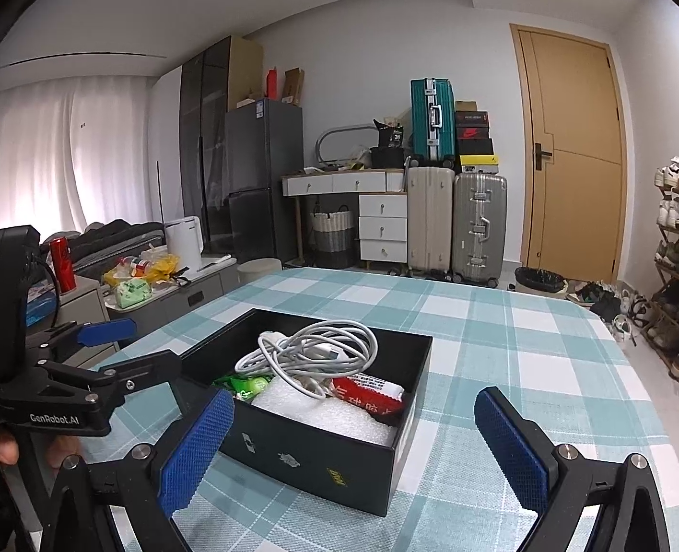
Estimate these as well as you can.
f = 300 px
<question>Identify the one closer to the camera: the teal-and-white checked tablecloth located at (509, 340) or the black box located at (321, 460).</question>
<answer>The black box.</answer>
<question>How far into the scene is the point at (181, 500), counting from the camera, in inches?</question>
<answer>2.1 inches.</answer>
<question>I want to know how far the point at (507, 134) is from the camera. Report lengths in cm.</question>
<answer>179.0 centimetres.</answer>
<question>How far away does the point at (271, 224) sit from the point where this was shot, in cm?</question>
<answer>235.4 centimetres.</answer>
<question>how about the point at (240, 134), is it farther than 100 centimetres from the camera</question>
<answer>Yes.</answer>
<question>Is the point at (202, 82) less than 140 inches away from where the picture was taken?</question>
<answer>Yes.</answer>
